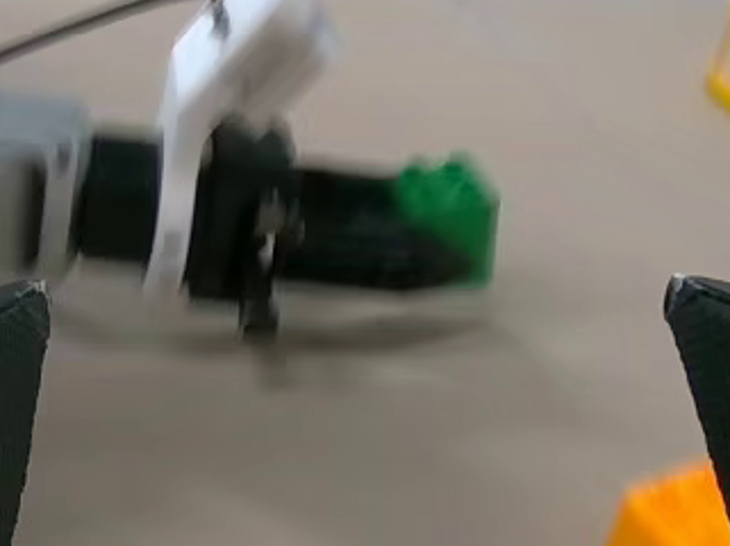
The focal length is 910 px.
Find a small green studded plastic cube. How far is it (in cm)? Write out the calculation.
Pixel: (446, 199)
Edge pixels: (413, 164), (494, 245)
Span in the image = √((494 - 413)² + (245 - 164)²) = 115 px
Actual span ≈ 4.2 cm
Depth = focal length × actual span / span in the image = 910 × 4.2 / 115 = 33.2 cm
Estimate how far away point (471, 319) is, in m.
0.347
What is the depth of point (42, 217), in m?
0.284
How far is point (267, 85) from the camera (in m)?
0.278
